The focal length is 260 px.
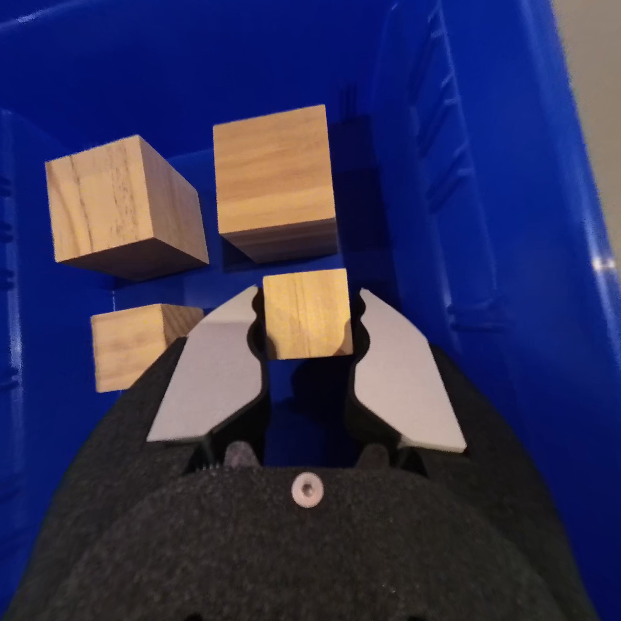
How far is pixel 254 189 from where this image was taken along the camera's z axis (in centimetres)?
11.2

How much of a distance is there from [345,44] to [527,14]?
0.10 metres

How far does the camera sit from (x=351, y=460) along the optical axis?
14.8 centimetres

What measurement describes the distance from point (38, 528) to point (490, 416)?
0.19 meters

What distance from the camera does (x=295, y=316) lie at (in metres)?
0.12

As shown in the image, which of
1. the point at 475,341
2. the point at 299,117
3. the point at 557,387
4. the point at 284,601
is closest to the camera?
the point at 284,601

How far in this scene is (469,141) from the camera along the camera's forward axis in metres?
0.08

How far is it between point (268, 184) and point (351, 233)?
63 mm

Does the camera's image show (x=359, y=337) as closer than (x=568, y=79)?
No

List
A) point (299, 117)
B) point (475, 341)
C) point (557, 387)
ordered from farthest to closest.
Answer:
point (299, 117) → point (475, 341) → point (557, 387)

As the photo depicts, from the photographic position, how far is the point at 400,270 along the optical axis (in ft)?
0.47

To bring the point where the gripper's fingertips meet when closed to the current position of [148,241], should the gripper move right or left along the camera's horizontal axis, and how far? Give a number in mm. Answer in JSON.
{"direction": "left", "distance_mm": 73}

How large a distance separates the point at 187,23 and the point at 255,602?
0.598ft

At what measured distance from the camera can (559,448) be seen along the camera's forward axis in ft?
0.20

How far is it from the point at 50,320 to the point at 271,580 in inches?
6.55

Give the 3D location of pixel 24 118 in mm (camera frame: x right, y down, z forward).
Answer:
(-150, -101, 137)

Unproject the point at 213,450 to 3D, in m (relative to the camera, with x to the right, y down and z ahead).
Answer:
(-0.024, 0.034, 0.064)

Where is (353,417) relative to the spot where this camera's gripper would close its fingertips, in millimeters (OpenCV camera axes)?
(13, 40, -69)

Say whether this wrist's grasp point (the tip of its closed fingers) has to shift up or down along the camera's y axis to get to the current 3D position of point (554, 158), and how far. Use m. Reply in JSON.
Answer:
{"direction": "up", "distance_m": 0.021}

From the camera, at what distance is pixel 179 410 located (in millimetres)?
67

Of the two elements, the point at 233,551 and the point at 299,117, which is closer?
the point at 233,551

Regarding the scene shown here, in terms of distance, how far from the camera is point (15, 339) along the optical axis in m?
0.12

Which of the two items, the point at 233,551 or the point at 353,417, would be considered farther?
the point at 353,417

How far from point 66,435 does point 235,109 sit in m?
0.20

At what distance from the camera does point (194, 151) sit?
0.17 metres

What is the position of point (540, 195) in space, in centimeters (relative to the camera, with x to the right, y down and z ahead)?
(5.1, -2.5, 5.7)

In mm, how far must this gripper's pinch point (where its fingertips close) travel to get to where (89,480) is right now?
110
